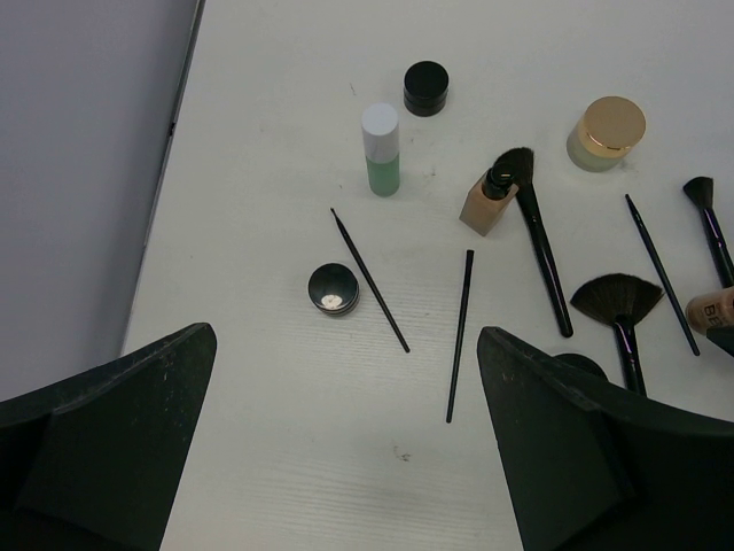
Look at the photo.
Would a leftward sideways sweep of the gripper, in the camera's view, be the direction that could clip the tan bottle seen at x=490, y=195?

No.

Which side of the tan bottle seen at x=490, y=195 is its far side from the gripper, left or right, as the camera sees it?

Right.

